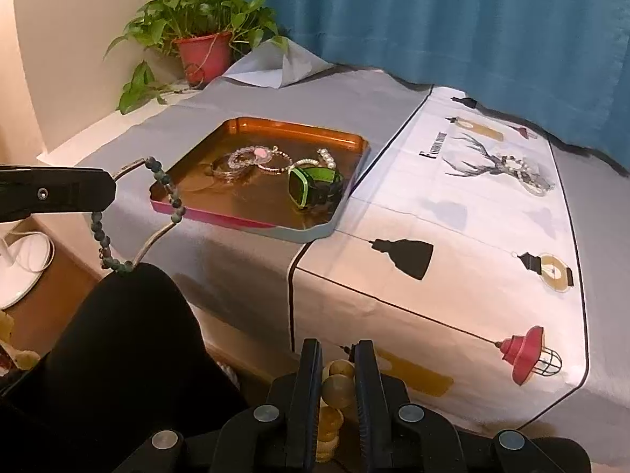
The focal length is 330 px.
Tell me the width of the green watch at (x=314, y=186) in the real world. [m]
About 0.064 meters, judging by the image.
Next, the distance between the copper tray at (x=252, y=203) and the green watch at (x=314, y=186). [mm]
Approximately 84 millimeters.
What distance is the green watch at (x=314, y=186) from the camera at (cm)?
The depth is 36.5 centimeters.
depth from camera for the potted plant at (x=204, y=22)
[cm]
Somewhere near 60.0 centimeters.
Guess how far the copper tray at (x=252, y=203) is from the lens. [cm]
The depth is 39.2 centimeters.
